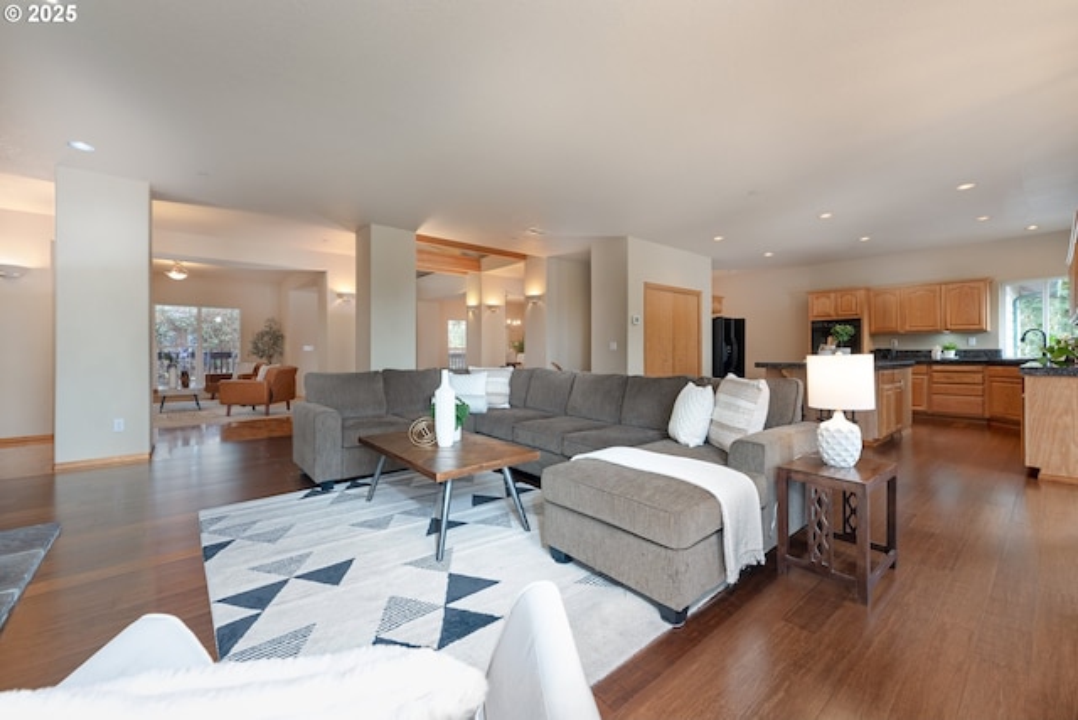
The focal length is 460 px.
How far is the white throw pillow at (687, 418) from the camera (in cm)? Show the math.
Edge pixels: (698, 384), (683, 445)
Real span ≈ 38.2 cm
Span in pixels = √((698 - 683)² + (445 - 384)²) = 63 px
Depth = focal length · real span / span in pixels = 460 · 38.2 / 63 = 278.9 cm
